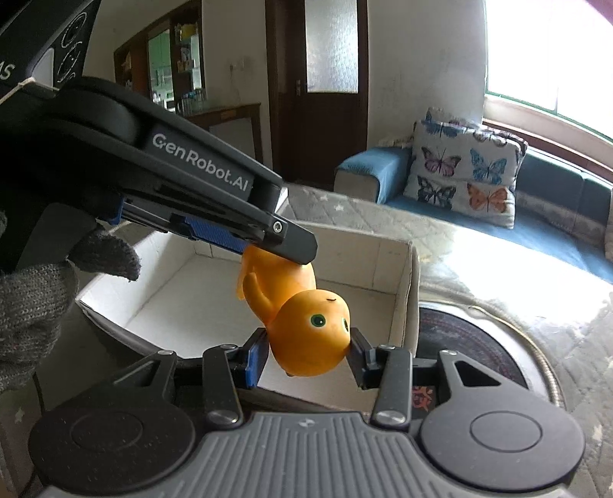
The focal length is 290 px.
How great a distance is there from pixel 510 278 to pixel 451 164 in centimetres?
114.8

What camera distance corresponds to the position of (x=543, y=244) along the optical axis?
0.989 metres

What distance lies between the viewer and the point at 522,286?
30.4 cm

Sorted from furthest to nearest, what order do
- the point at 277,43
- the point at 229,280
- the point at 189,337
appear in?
the point at 277,43 > the point at 229,280 > the point at 189,337

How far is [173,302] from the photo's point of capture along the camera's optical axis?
0.291m

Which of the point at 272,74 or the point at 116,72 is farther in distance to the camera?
the point at 116,72

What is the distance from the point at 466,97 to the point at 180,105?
2172mm

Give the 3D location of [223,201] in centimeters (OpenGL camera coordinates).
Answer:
(-2.4, 1.9, -8.0)

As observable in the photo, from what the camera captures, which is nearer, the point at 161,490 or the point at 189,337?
the point at 161,490

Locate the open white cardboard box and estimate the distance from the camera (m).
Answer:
(405,290), 0.220 m

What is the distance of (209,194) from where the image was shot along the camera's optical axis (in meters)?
0.076

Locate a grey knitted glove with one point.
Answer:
(34, 299)

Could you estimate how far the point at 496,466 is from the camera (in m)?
0.034

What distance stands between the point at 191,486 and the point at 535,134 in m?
2.304

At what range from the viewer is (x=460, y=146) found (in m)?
1.192

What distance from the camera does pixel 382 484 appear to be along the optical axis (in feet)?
0.121

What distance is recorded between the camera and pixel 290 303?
0.393ft

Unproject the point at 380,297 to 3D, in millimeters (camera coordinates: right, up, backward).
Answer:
(78, -33, -289)

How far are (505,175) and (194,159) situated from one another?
59.85 inches
